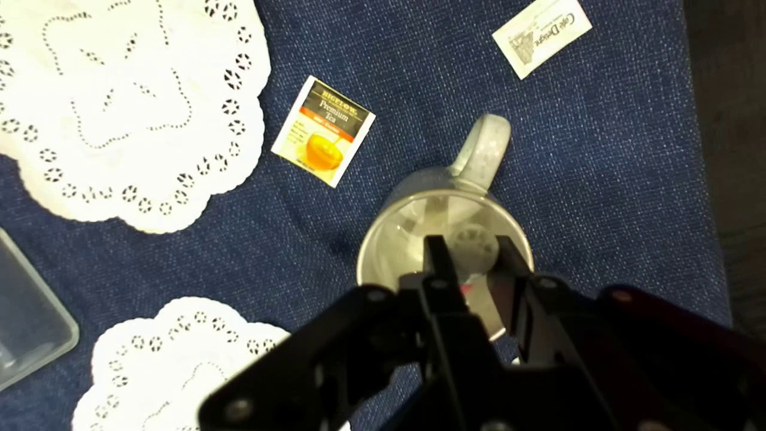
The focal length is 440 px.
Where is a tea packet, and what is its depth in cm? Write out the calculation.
Pixel: (324, 132)
Edge pixels: (301, 168), (342, 96)
Size in the image = √((342 - 301)² + (168 - 96)²) = 83 px
True size ≈ 6.3 cm
Distance = focal length × true size / size in the image = 440 × 6.3 / 83 = 33.4 cm
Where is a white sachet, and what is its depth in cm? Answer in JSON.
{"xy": [541, 36], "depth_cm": 30.3}
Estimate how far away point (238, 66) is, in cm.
32.0
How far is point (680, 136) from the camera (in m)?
0.32
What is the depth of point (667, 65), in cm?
30.3
